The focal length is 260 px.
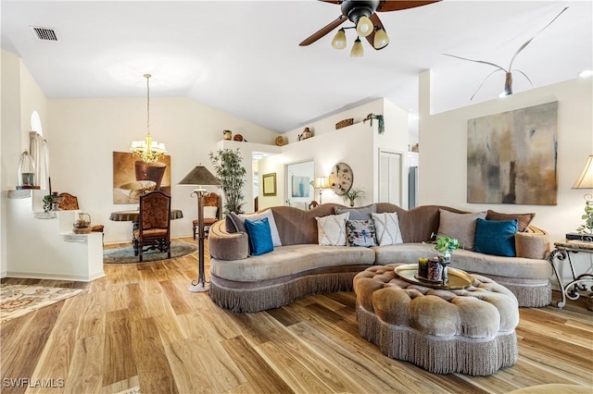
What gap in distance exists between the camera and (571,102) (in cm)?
294

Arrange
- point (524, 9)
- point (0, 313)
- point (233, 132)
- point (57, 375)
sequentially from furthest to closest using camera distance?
1. point (233, 132)
2. point (524, 9)
3. point (0, 313)
4. point (57, 375)

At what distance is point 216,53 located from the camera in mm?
4395

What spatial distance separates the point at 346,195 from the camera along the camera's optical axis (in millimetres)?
5438

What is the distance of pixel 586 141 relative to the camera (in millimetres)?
2857

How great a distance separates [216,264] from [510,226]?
3.23m

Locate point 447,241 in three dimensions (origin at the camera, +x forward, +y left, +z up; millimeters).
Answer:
(2072, -1184, -353)

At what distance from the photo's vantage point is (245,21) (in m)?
3.58

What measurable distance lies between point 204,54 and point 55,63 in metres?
2.21

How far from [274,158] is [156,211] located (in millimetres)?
4186

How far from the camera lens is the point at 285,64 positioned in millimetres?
4570

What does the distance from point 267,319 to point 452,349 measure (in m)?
1.46

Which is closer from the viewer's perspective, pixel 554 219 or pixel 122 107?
pixel 554 219

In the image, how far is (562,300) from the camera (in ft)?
8.53

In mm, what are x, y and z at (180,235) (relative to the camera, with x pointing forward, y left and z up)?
(6574, 2900, -959)

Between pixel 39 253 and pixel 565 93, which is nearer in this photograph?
pixel 565 93

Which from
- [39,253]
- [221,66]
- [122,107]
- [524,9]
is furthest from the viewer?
[122,107]

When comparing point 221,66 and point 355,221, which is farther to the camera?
point 221,66

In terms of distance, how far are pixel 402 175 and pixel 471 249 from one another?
8.56 feet

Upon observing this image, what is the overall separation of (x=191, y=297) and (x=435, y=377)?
237cm

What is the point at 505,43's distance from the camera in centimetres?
350

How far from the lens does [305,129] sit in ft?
22.5

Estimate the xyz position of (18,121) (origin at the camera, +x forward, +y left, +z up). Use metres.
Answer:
(3.68, 3.89, 1.06)
